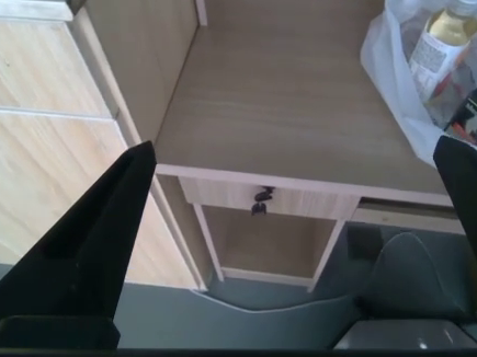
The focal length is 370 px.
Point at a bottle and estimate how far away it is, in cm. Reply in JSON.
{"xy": [451, 29], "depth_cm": 46.4}
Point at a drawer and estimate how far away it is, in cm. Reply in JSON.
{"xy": [214, 193], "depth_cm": 57.6}
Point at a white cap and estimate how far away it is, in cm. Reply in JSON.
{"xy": [465, 0], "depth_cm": 43.9}
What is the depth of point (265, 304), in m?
1.054
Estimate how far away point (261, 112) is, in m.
0.557
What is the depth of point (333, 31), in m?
0.672
